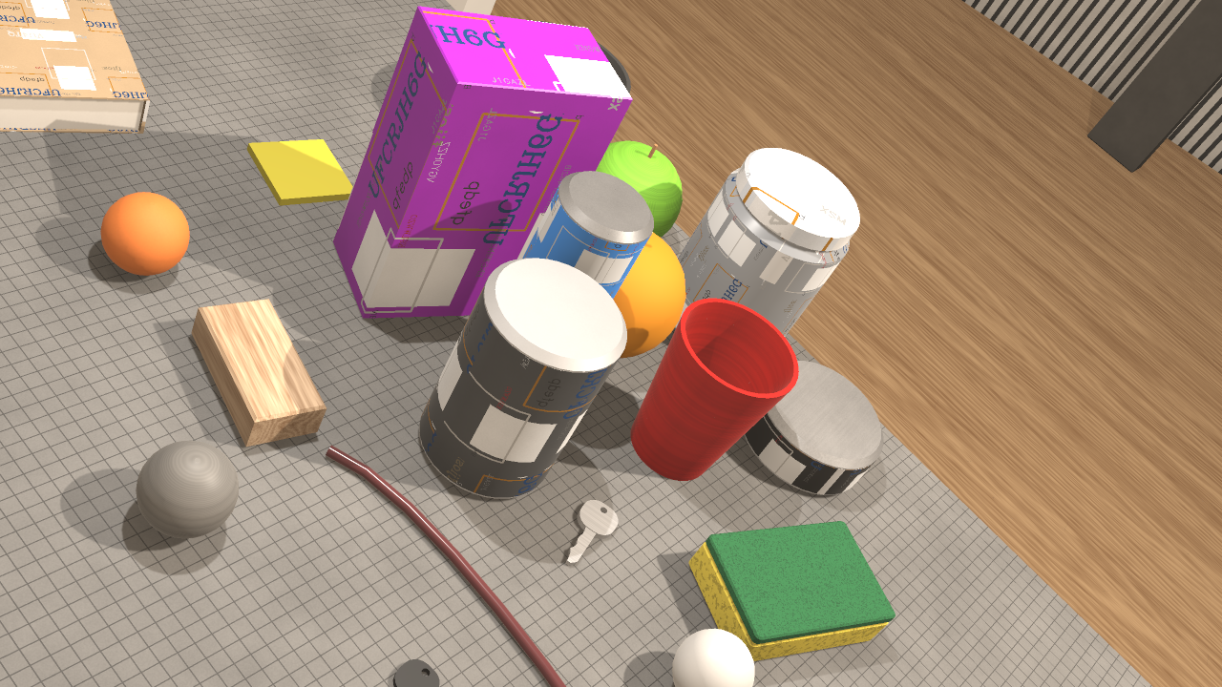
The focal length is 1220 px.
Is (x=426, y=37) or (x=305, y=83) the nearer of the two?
(x=426, y=37)

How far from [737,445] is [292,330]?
27.0cm

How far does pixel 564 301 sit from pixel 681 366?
89mm

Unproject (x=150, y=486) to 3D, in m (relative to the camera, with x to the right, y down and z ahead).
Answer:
(-0.196, 0.061, 0.518)

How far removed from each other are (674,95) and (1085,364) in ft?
3.60

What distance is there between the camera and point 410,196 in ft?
2.04

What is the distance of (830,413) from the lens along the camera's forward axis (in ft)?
2.42

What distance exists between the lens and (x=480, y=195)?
642 mm

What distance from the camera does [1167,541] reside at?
2371 mm

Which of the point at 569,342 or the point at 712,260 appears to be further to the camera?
the point at 712,260

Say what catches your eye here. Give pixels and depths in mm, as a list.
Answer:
- box [471,156]: 616 mm
- can [521,377]: 567 mm

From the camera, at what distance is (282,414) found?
58.6 cm

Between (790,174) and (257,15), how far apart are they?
15.08 inches

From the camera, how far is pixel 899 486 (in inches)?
30.55

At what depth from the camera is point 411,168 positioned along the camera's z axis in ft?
2.04

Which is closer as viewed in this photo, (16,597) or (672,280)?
(16,597)

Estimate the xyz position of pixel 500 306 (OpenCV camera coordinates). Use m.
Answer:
(-0.051, -0.017, 0.567)

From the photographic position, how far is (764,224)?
0.72 meters
